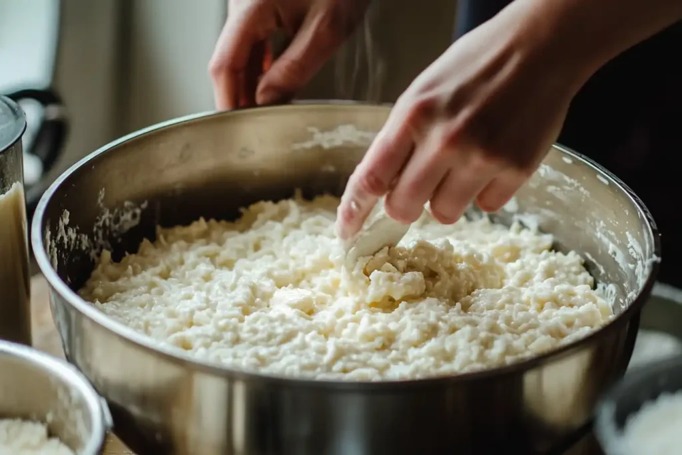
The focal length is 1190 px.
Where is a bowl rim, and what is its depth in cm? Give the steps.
Position in the image: (308, 381)
Endpoints: (35, 257), (642, 300)
Span in the image = sqrt((642 - 35)**2 + (300 - 257)**2) = 609 px
True span ~ 41.0 cm
Distance = focal length * true span / span in the image = 1190 * 41.0 / 609 = 80.1 cm
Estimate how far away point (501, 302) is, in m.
0.958
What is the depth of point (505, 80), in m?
0.824
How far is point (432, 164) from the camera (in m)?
0.842
